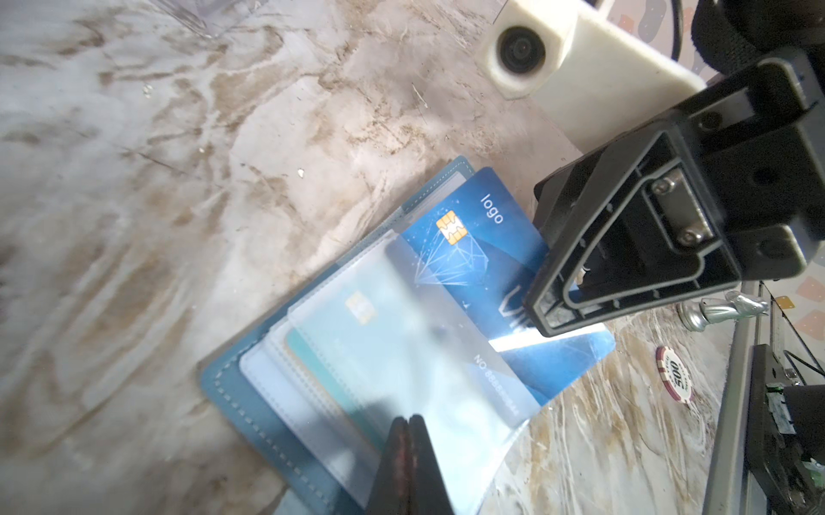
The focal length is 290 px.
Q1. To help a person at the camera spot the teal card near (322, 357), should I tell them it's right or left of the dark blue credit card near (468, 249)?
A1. Left

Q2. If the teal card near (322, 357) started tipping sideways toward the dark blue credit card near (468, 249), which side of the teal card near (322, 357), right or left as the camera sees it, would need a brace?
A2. Right

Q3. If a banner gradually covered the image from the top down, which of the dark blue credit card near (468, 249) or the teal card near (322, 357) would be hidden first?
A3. The dark blue credit card

